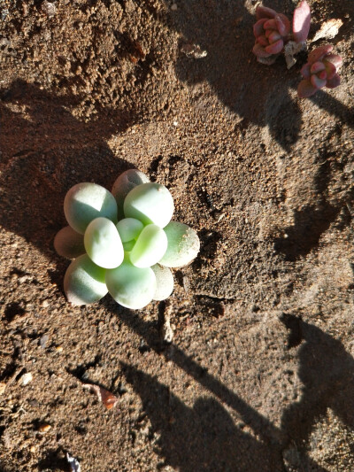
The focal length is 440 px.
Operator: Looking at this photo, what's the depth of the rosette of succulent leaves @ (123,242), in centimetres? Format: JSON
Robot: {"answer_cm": 15}
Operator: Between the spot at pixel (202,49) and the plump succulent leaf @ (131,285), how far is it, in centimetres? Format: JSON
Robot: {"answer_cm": 10}
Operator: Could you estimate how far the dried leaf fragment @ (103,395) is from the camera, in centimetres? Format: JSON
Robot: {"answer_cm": 17}
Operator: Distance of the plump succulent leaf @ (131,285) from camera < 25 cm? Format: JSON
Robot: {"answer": true}
